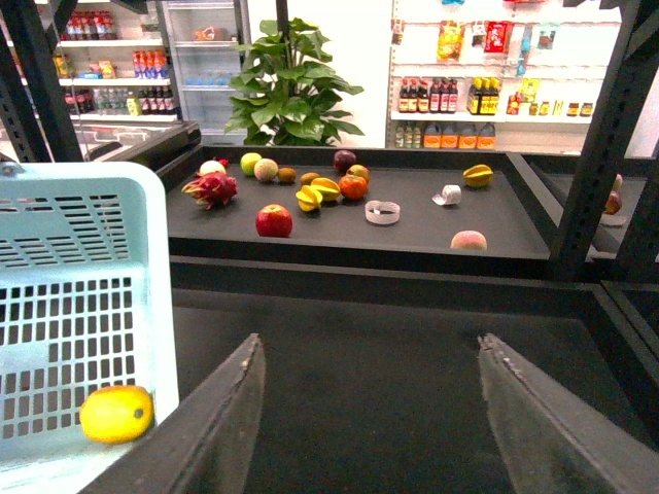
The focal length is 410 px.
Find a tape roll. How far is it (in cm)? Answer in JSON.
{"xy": [381, 211], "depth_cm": 116.7}
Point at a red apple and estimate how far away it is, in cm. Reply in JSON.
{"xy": [273, 219], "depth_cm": 103.9}
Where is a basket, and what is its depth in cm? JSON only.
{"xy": [83, 256], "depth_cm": 48.1}
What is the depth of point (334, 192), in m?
1.243
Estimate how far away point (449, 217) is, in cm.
115.0
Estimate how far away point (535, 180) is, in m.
1.204
